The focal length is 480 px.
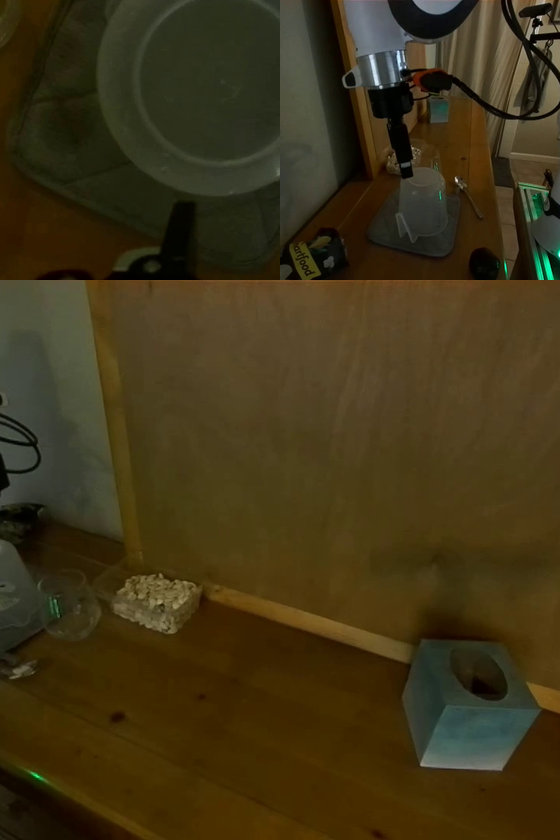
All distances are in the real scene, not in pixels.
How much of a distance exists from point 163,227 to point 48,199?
0.08 meters

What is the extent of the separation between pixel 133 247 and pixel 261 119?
0.18 metres

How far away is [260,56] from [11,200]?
8.64 inches

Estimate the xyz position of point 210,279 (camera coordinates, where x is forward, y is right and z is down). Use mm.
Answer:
(348, 52, 104)

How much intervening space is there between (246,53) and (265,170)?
52 mm

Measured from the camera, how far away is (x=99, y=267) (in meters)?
0.35

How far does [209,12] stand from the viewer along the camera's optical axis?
194mm

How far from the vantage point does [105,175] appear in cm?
33.7

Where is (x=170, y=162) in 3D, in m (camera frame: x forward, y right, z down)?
(0.209, 0.013, 0.010)

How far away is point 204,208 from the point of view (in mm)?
335

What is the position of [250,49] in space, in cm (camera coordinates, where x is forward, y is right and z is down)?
(19.4, 4.6, -3.8)

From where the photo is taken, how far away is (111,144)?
33.4cm

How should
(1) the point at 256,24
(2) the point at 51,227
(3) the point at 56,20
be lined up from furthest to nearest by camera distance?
(2) the point at 51,227
(3) the point at 56,20
(1) the point at 256,24

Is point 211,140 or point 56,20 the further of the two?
point 56,20

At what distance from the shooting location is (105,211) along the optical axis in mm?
342

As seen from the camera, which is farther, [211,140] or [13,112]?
[13,112]

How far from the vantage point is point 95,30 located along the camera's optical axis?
1.056 feet

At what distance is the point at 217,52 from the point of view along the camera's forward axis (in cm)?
19.7

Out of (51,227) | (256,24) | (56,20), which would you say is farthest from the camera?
(51,227)

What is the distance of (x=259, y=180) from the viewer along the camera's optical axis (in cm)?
20.8

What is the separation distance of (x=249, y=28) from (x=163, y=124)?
53 mm

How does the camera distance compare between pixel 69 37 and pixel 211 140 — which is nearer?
pixel 211 140

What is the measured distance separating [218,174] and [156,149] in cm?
2.9
